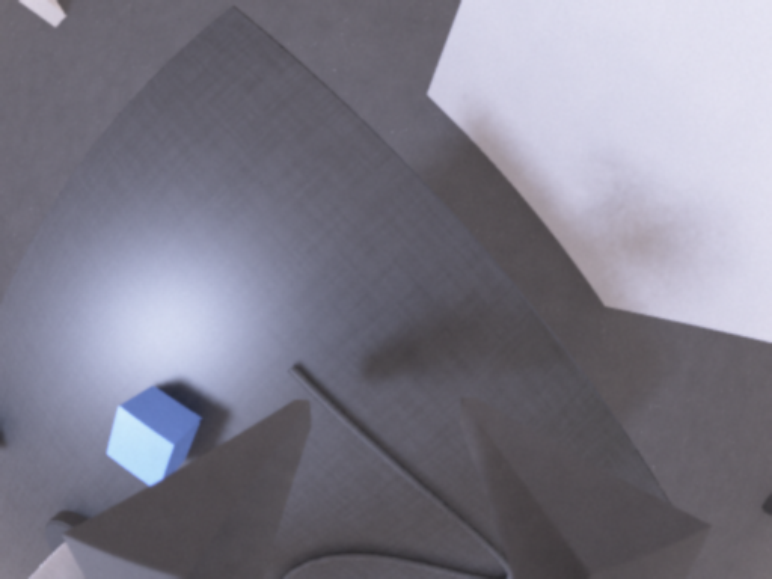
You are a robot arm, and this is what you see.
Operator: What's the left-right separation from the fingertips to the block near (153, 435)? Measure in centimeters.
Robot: Close to 12.0 centimeters left.
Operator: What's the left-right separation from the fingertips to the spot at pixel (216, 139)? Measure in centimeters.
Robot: Close to 9.5 centimeters left.
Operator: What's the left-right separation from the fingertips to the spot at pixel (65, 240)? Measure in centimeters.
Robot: Close to 21.3 centimeters left.
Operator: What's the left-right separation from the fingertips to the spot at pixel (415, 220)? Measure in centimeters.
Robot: Close to 1.6 centimeters right.
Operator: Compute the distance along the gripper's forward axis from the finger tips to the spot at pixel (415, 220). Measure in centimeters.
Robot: Still 4.4 centimeters.
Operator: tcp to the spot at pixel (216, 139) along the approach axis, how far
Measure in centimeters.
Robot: Approx. 4.1 centimeters.
